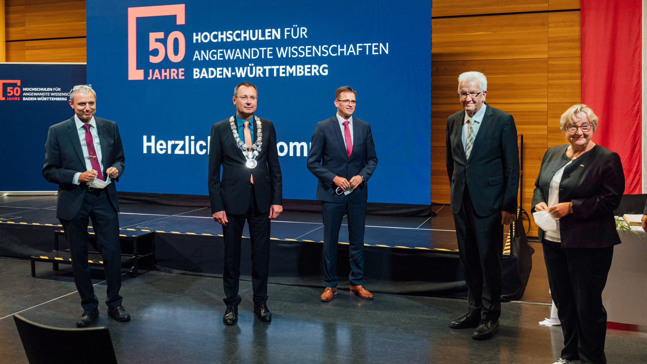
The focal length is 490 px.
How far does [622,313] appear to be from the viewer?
115 inches

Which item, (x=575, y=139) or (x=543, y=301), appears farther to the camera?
(x=543, y=301)

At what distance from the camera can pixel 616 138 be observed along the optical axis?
5.70 meters

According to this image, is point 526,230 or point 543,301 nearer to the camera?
point 543,301

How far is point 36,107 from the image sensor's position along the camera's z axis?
737 cm

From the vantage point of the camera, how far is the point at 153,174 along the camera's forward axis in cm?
654

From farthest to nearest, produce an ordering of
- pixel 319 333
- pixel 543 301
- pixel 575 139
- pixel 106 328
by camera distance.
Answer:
pixel 543 301, pixel 319 333, pixel 575 139, pixel 106 328

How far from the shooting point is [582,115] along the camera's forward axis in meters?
2.12

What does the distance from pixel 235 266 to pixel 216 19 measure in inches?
160

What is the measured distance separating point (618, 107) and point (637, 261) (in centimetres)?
350

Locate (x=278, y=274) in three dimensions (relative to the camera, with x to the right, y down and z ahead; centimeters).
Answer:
(-38, 78, 412)

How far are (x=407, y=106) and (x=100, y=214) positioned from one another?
358 centimetres

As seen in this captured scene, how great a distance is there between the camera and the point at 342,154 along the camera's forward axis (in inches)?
139

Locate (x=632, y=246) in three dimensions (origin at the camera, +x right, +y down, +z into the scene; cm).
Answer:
(182, 38, 288)

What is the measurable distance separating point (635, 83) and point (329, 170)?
4.22 meters

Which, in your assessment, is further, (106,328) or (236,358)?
(236,358)

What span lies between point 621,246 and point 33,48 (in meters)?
9.20

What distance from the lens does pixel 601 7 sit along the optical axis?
5703 millimetres

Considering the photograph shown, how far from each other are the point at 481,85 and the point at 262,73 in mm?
3774

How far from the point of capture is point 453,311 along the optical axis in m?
3.33

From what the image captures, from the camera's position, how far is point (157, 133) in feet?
21.2

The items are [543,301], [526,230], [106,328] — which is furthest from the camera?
[526,230]

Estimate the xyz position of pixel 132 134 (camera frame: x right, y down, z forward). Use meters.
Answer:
(-2.56, -0.63, 6.57)
